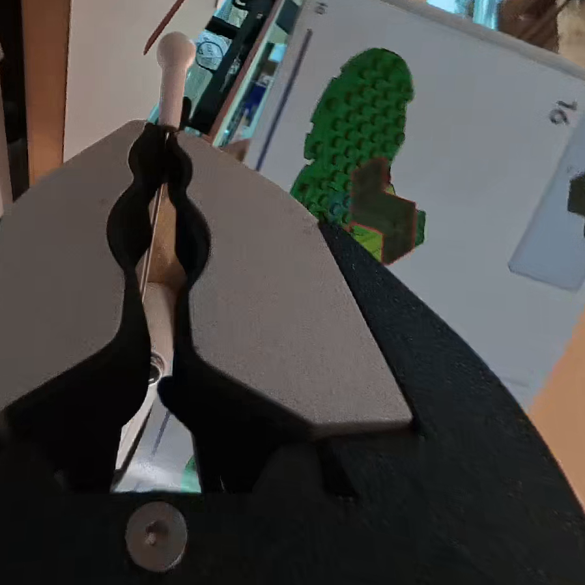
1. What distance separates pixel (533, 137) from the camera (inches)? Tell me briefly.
7.0 inches.
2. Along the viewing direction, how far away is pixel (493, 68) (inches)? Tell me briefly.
Around 6.4 inches.
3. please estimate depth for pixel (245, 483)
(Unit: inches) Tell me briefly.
5.7 inches or so.
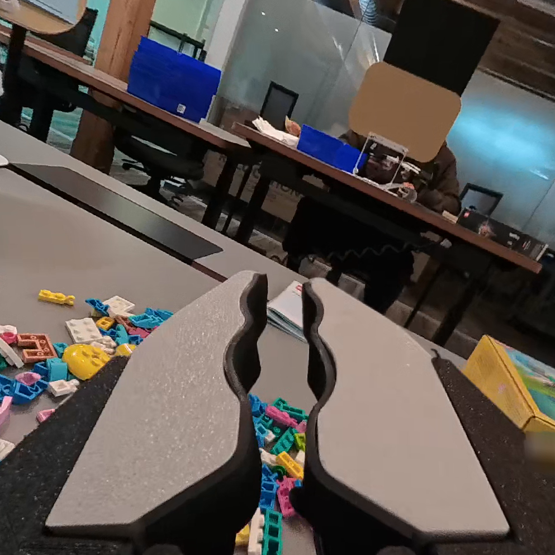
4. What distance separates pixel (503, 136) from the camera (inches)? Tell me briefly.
138.7 inches.
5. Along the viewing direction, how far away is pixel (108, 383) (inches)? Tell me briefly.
Around 3.4 inches.
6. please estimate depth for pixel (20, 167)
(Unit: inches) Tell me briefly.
21.6 inches or so.
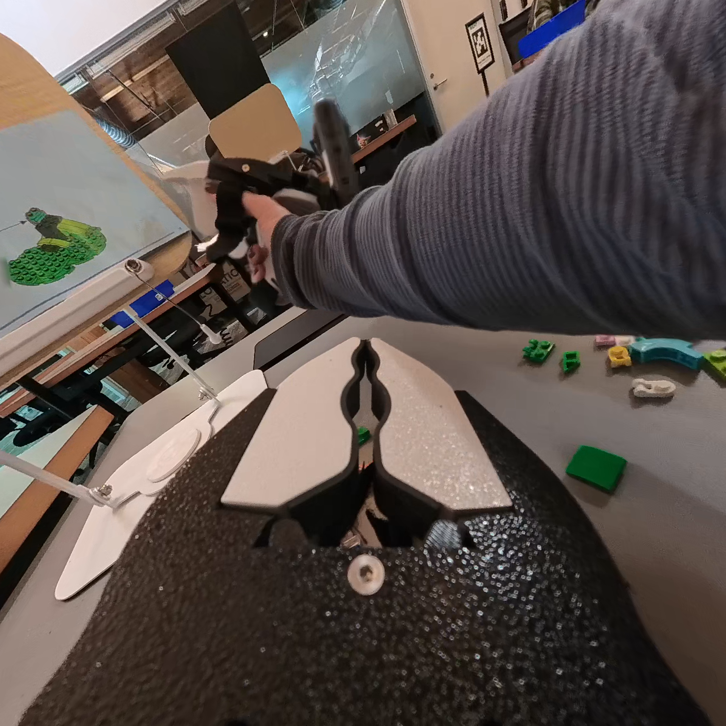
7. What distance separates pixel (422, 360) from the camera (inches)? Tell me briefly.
10.0 inches.
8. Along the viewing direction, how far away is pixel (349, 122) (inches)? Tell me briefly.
Around 126.8 inches.
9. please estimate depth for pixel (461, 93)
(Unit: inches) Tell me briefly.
132.6 inches or so.
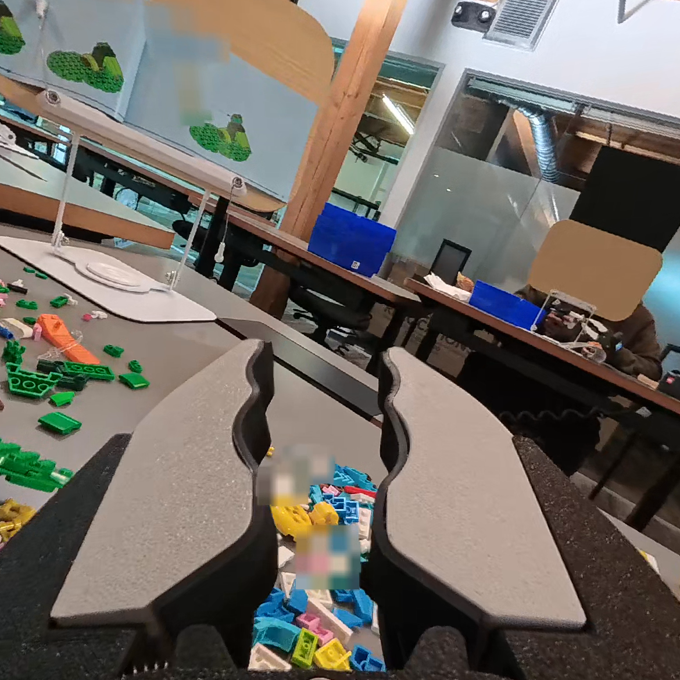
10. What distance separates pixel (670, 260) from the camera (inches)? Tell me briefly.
132.5 inches.
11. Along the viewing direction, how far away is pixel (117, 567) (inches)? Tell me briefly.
Around 2.5 inches.
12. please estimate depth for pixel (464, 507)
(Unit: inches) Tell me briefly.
3.0 inches or so.
